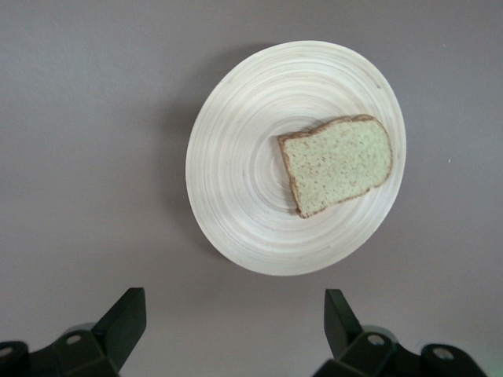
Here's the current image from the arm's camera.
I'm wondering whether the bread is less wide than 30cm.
Yes
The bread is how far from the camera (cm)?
The camera is separated from the bread by 40.6cm.
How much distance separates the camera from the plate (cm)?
The plate appears at a camera distance of 37.3cm.
